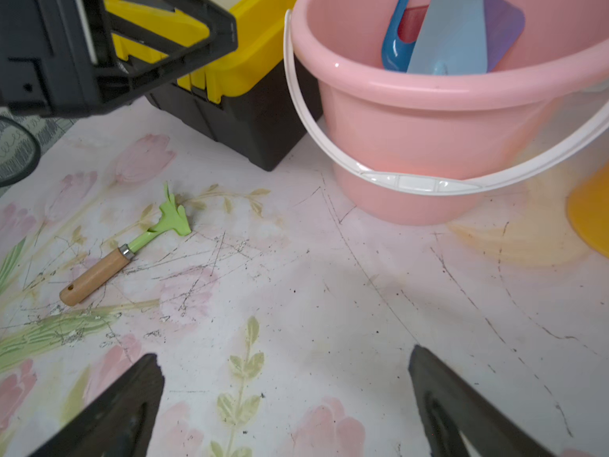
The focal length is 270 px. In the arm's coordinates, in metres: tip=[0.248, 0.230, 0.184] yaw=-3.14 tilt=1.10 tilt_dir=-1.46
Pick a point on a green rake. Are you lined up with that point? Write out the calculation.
Green rake: at (169, 217)
Spot straight below the gripper: (322, 398)
Gap right in the image: about -0.190 m
Gap up in the image: about 0.191 m
Image right, in the arm's axes = (cos(yaw), sin(yaw)) = (cos(-3.14), sin(-3.14)) = (-1.000, -0.002)
Image up, in the arm's axes = (-sin(yaw), cos(yaw)) = (0.002, -1.000)
Move = gap right * image right + gap up * image up = -0.190 * (-1.000, -0.002) + 0.191 * (0.002, -1.000) = (0.190, -0.191) m
New position = tip + move = (0.248, 0.230) + (0.190, -0.191) = (0.438, 0.039) m
Length of the move = sqrt(0.190^2 + (-0.191)^2) = 0.269 m
Lined up (within 0.02 m)? 0.269 >= 0.02, so no
